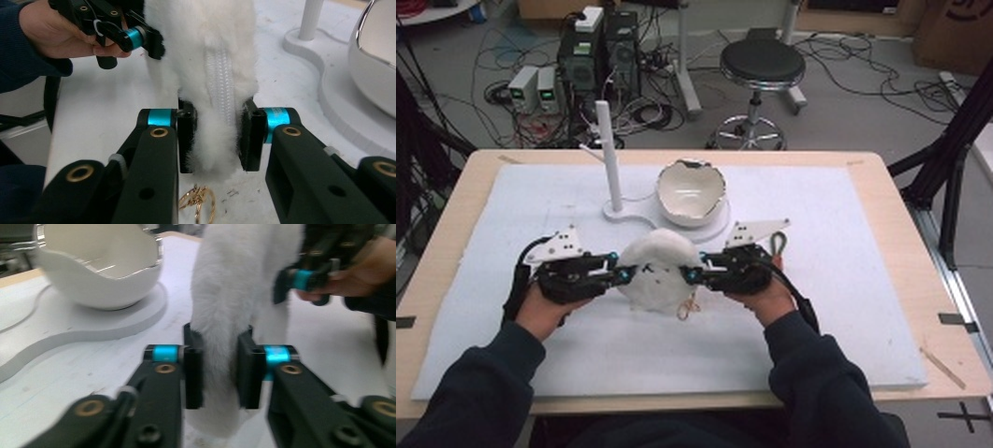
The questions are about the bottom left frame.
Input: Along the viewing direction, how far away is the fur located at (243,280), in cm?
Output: Looks like 9 centimeters.
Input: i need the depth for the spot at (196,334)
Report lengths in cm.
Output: The camera is 9 centimeters from the spot at (196,334).
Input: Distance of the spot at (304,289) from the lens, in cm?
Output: The depth is 16 centimeters.
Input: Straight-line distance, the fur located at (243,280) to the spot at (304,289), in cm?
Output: Around 9 centimeters, point to point.
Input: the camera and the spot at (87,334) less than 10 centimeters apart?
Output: no
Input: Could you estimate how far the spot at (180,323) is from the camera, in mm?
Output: Approximately 279 millimeters.
